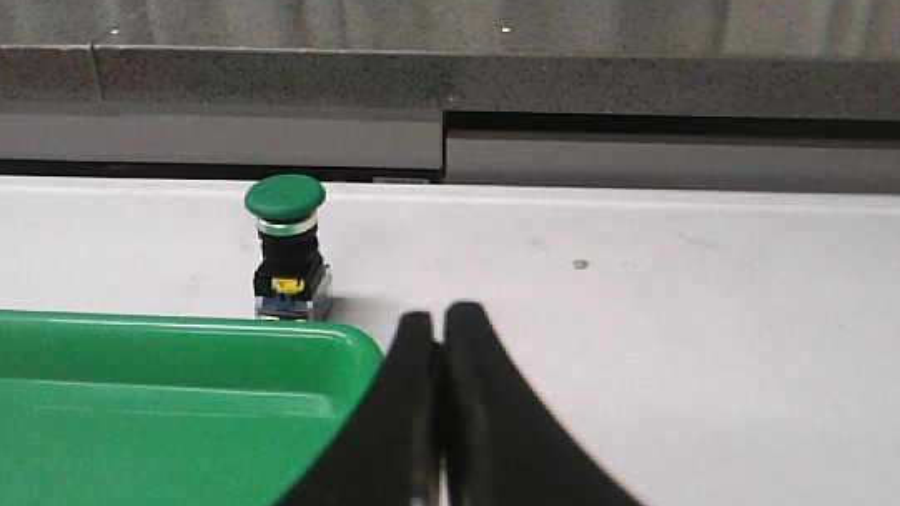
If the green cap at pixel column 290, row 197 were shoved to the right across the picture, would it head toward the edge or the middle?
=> The middle
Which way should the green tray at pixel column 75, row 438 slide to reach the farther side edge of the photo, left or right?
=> Right
